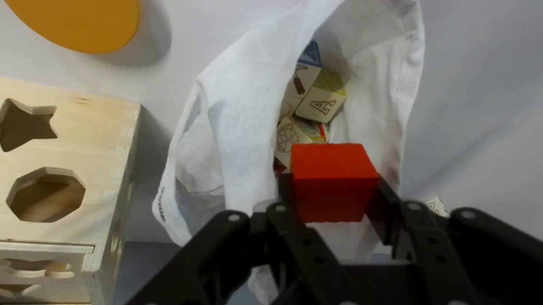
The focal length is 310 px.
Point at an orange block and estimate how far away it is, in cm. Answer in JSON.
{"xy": [335, 182], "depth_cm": 14.7}
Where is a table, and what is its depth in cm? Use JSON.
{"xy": [479, 76], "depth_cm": 26.8}
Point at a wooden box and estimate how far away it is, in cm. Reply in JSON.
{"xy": [97, 126], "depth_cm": 23.6}
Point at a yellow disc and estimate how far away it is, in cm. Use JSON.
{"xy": [80, 20], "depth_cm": 18.5}
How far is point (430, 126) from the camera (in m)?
0.316
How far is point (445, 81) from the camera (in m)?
0.270
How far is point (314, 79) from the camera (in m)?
0.217
